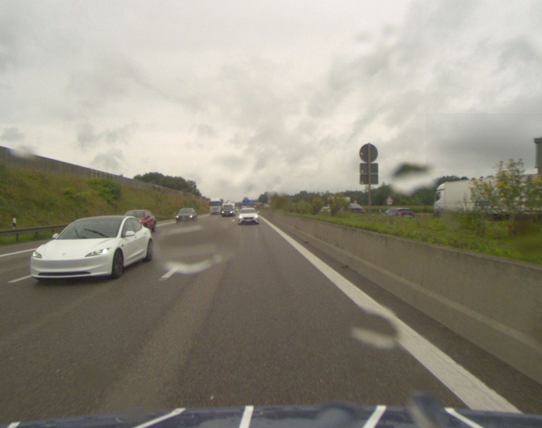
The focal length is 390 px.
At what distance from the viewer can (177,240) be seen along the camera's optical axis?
808 inches

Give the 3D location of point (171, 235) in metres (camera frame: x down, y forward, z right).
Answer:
(1.33, 23.77, -6.22)

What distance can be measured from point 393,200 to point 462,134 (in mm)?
34295

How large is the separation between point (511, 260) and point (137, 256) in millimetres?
8480

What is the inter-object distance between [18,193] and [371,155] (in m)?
30.8

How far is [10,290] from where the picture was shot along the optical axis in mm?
8334

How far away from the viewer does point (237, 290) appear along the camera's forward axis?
25.3 feet

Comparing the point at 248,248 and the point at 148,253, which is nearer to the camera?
the point at 148,253

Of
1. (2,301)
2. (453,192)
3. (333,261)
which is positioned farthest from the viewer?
(453,192)

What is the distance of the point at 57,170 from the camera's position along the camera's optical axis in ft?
163

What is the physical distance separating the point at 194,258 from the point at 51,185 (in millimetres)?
36005

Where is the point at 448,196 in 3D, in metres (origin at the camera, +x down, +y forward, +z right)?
(-1.41, 32.48, 14.21)

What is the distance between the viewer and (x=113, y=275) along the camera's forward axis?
8.48 metres

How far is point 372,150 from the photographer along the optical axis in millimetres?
15483

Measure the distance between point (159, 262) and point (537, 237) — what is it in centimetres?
967

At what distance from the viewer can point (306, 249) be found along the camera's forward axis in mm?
14310

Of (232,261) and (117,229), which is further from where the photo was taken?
(232,261)

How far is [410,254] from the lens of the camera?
20.2 feet

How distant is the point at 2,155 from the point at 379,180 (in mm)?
39224

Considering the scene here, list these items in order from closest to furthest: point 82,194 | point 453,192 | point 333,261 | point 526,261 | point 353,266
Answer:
point 526,261
point 353,266
point 333,261
point 453,192
point 82,194

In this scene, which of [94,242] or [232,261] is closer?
[94,242]

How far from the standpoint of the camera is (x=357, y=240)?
30.3 feet

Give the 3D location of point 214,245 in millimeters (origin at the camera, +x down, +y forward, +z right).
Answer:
(1363, 17079, -2545)
